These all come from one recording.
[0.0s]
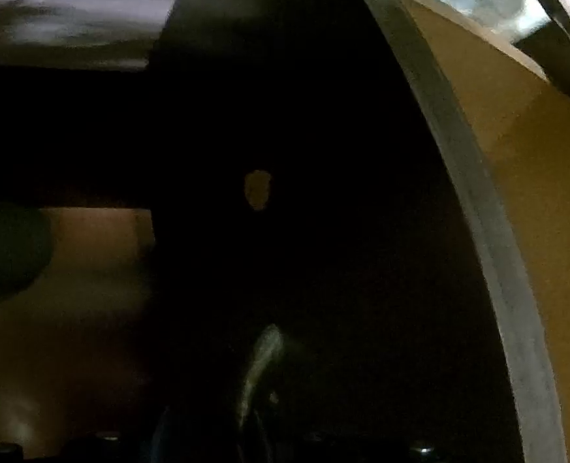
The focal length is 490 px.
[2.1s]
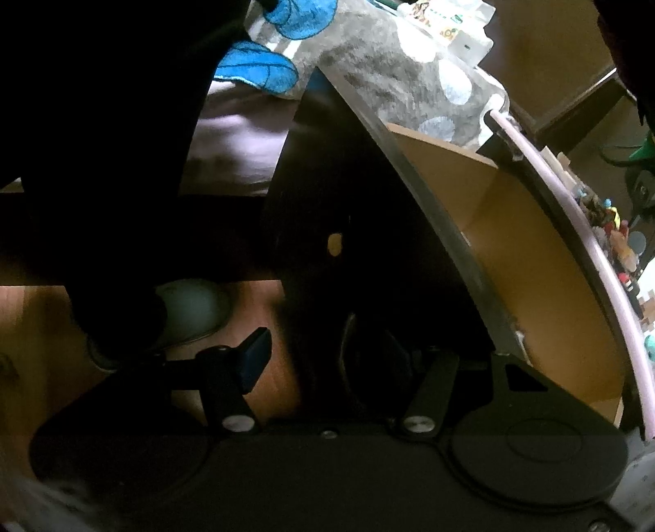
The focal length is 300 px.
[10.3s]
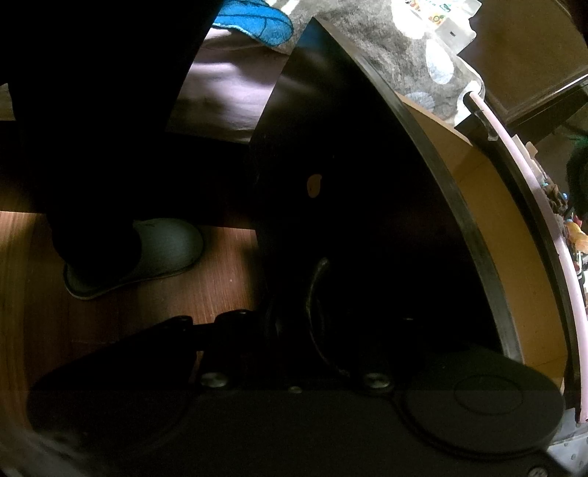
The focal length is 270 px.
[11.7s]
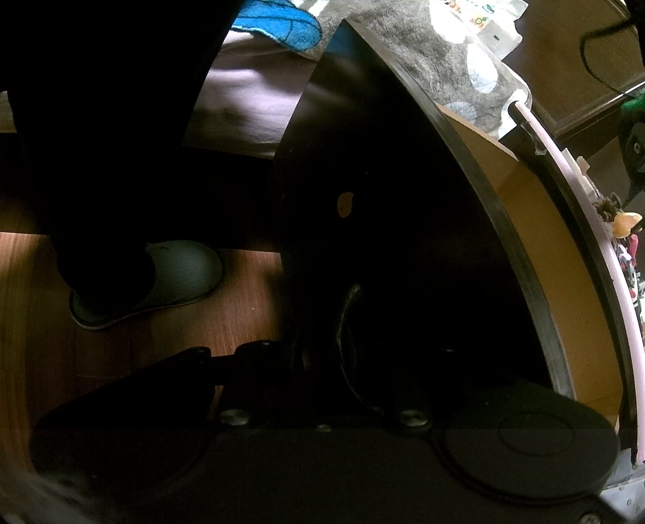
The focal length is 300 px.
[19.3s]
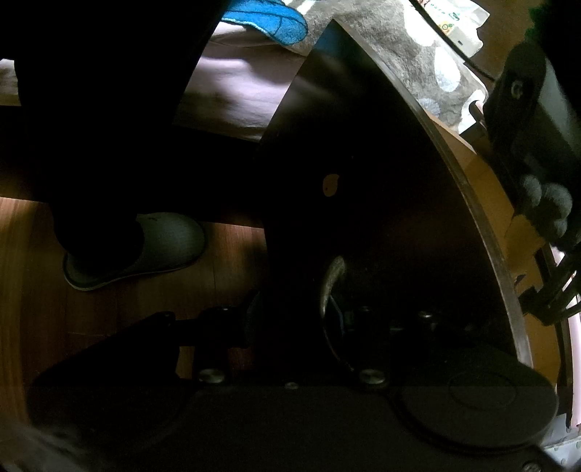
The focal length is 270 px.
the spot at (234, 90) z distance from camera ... 24.9 centimeters
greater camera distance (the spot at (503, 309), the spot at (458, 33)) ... the spot at (458, 33)
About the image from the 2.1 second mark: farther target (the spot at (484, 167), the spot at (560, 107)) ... the spot at (560, 107)
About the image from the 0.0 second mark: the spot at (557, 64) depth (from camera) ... 27.3 centimeters
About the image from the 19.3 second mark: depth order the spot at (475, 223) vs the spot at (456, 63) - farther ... the spot at (456, 63)
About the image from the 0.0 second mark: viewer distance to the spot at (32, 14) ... 23.6 centimeters
